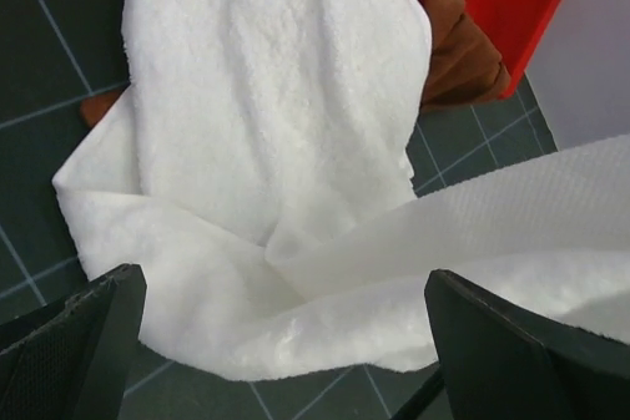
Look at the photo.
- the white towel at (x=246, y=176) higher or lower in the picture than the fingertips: higher
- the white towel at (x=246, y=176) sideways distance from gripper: left by 3.8 cm
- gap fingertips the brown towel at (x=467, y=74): 43.4 cm
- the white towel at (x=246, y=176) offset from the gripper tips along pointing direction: 21.9 cm
